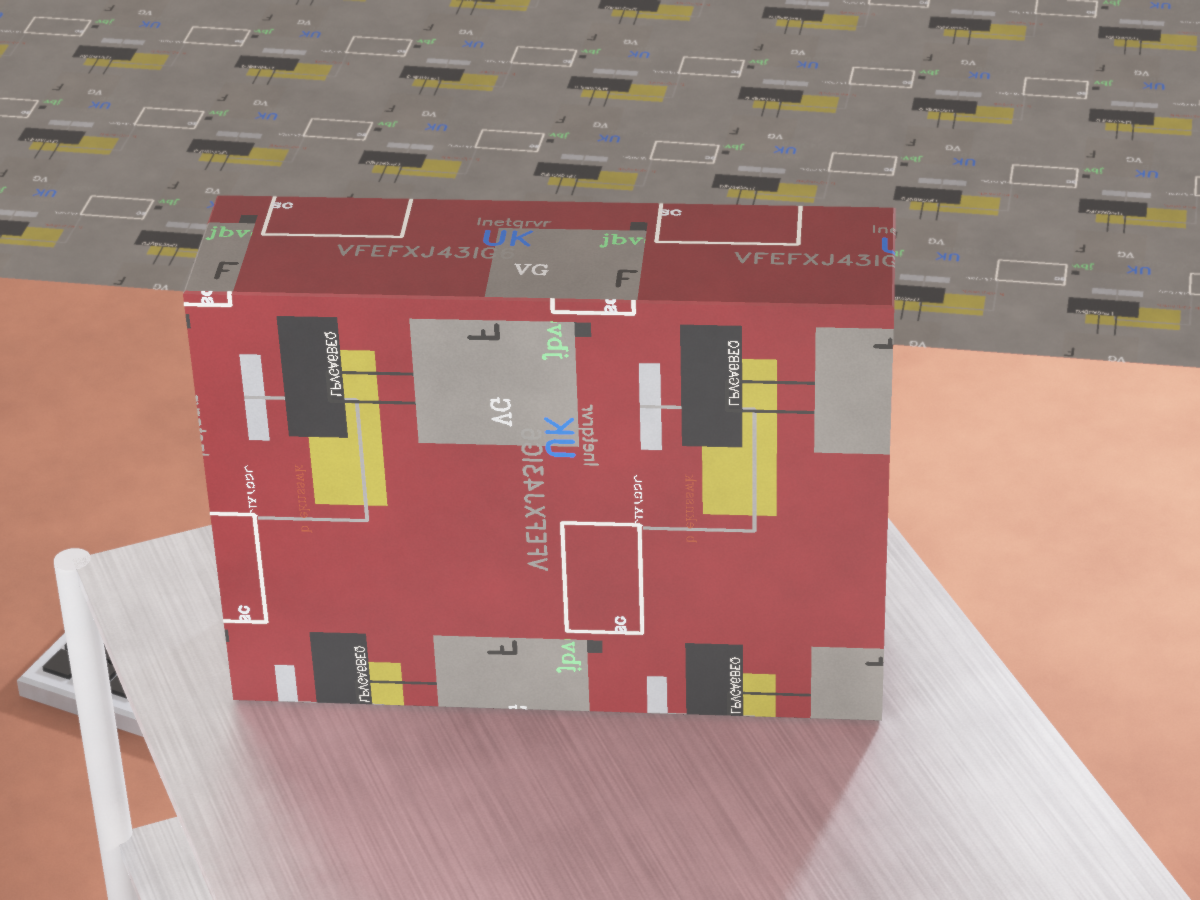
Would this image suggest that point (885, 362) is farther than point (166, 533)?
No

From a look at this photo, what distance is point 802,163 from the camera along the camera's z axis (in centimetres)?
354.3

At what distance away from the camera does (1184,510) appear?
169.6cm

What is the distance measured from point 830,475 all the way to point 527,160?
2.533 metres

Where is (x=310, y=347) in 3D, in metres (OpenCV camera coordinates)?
(-0.095, -0.034, 1.047)

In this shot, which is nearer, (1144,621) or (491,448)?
(491,448)

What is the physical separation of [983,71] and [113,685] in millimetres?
2306

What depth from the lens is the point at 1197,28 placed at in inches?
148.61

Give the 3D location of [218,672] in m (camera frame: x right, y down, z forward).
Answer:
(-0.138, 0.081, 1.153)

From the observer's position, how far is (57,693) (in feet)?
5.179

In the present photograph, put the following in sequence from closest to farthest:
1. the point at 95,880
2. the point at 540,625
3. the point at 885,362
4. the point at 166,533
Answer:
the point at 885,362
the point at 540,625
the point at 95,880
the point at 166,533

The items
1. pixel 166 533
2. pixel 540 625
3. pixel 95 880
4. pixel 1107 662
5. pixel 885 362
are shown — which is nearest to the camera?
pixel 885 362

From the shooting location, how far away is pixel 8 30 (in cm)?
385.7

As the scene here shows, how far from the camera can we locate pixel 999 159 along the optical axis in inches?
139.31

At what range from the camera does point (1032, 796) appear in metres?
1.086

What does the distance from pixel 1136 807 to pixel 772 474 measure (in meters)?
0.512

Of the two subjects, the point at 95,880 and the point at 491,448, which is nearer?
the point at 491,448

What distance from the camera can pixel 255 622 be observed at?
1.117 metres

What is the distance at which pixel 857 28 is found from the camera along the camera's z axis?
3799 mm

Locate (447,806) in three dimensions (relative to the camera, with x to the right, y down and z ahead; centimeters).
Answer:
(-5.2, 12.2, 109.0)

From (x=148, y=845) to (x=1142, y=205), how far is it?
2.336m

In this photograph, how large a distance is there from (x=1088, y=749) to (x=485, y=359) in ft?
1.947

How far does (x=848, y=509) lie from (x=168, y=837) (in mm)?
368
